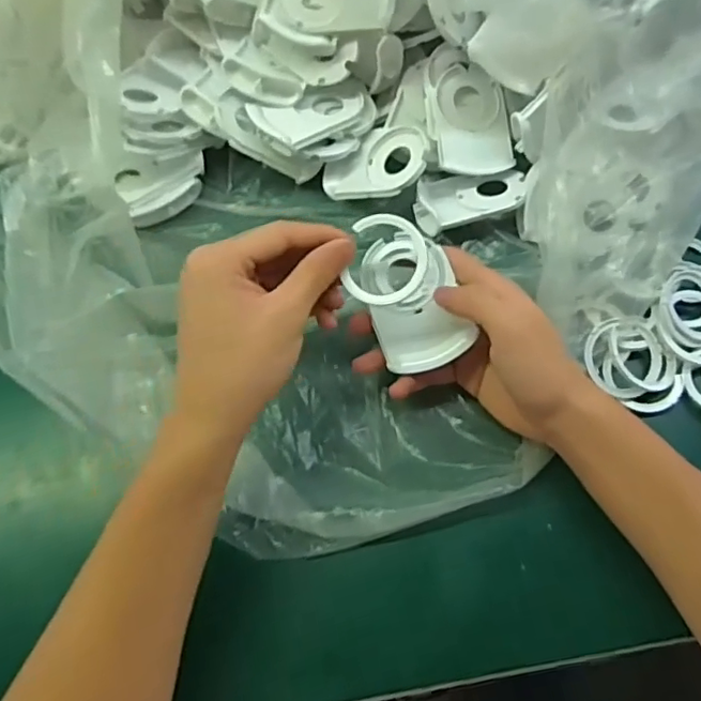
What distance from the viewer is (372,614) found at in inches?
14.67

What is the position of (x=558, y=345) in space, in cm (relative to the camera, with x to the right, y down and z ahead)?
(11.7, -0.3, 33.2)

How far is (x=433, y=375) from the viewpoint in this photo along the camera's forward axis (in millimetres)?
383

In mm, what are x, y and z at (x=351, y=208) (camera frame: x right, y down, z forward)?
(2, -110, 461)

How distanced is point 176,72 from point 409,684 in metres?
0.45

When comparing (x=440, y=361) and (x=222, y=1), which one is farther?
(x=222, y=1)

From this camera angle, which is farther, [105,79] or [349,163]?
[349,163]

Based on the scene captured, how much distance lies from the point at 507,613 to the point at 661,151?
1.064ft

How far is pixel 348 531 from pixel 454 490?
6.6 cm

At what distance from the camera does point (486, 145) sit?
42.8 centimetres

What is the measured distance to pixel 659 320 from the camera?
15.01 inches

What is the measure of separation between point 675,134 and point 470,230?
165 millimetres

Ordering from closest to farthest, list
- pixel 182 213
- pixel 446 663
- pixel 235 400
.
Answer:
pixel 235 400, pixel 446 663, pixel 182 213

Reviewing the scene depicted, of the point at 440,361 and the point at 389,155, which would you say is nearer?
the point at 440,361

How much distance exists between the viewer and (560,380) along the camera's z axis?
0.33m

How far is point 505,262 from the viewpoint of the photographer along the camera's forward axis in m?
0.42

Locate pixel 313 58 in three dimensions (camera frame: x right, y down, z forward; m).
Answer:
(-0.028, -0.218, 0.436)

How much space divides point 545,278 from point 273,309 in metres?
0.18

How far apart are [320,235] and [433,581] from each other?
21.0 cm

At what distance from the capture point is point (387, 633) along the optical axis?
37.0 cm

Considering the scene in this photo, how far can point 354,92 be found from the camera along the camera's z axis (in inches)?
18.16

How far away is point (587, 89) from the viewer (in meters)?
0.36

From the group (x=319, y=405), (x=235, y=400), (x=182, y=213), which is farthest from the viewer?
(x=182, y=213)
